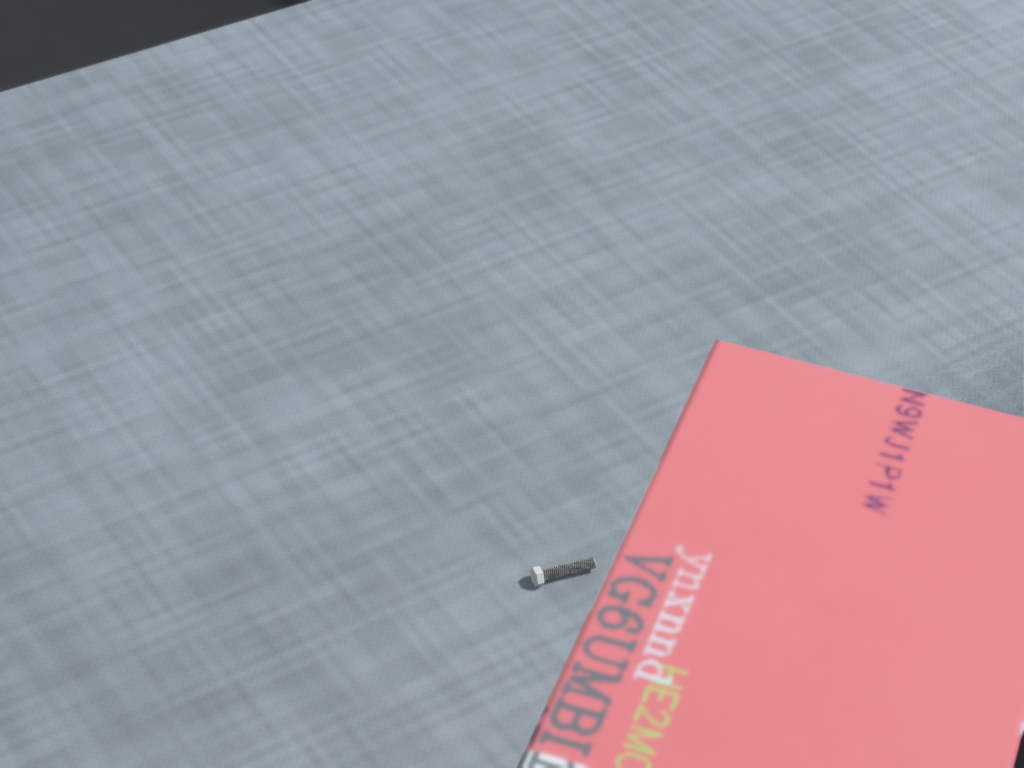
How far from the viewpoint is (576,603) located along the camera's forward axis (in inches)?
25.02

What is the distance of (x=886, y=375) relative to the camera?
712 millimetres

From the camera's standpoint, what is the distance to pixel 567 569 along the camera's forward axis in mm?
640

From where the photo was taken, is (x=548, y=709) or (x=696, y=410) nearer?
(x=548, y=709)

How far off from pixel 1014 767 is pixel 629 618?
0.818 ft

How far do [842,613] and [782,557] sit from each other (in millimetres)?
12

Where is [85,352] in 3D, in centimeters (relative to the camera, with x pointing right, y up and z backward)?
(-12.3, 0.9, -70.3)

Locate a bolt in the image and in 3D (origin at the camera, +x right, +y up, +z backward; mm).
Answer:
(560, 570), at (13, -49, -640)

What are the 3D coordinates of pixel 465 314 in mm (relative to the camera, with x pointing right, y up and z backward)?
(-14, 21, -725)

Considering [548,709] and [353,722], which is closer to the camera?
[548,709]

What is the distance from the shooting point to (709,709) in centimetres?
30.3

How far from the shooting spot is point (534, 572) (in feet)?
2.090

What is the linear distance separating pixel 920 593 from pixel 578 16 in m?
0.558

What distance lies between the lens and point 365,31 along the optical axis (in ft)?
2.758

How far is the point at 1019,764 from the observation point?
53.6 cm

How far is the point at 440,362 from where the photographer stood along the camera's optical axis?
2.321 feet

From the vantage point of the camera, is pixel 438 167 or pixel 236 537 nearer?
pixel 236 537

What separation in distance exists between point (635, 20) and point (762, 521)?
545mm
